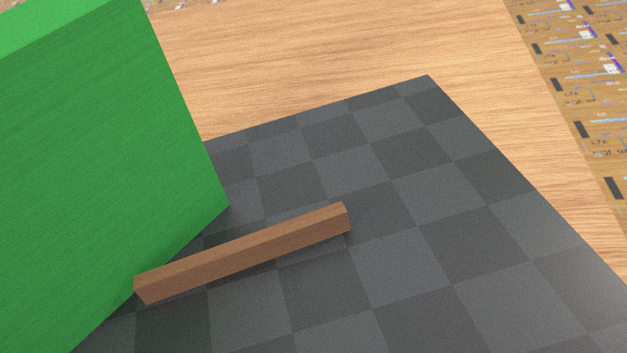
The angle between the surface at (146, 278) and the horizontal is 0°.
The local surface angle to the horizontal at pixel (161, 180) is 90°.
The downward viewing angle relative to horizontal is 41°.
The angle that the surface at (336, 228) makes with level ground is 90°.
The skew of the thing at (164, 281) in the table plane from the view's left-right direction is 19°.
